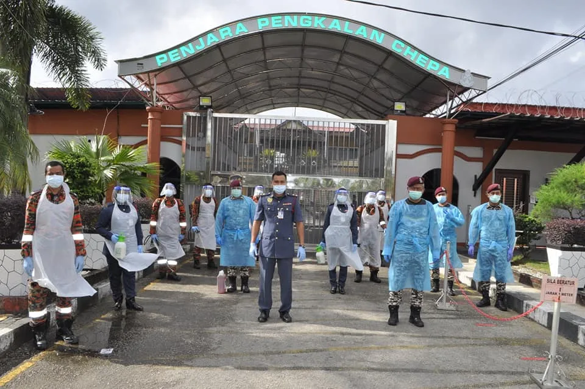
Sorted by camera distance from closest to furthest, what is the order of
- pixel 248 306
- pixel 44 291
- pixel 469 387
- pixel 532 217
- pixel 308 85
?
pixel 469 387
pixel 44 291
pixel 248 306
pixel 532 217
pixel 308 85

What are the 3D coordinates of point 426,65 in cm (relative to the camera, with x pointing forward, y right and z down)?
(1166, 361, -347)

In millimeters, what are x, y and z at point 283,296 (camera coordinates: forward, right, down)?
(5738, -117, 1354)

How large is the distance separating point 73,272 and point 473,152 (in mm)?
12574

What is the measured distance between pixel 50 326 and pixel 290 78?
41.5 ft

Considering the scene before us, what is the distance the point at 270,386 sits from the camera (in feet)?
12.2

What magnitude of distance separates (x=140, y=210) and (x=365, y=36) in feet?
23.4

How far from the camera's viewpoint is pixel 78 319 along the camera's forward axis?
18.1ft

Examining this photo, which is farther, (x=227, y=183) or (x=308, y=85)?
(x=308, y=85)

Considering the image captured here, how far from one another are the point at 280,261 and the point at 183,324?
146 cm

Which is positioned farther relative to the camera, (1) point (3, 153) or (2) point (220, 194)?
(2) point (220, 194)

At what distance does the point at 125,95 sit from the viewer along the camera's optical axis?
1388 centimetres

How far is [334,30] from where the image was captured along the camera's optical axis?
442 inches

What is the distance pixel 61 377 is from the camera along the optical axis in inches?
150

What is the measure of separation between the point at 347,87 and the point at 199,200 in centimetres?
878

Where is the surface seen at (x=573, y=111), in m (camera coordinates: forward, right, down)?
(16.98, 11.05, -3.24)

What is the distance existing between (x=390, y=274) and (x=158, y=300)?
11.5 ft

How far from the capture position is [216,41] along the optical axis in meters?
11.4

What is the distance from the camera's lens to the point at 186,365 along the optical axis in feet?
13.5

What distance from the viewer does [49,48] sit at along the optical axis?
10453mm

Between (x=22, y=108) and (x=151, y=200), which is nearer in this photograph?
(x=22, y=108)

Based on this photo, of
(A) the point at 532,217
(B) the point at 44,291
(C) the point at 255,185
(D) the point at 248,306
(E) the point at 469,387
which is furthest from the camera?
(C) the point at 255,185

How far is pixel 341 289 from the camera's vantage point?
7508 mm
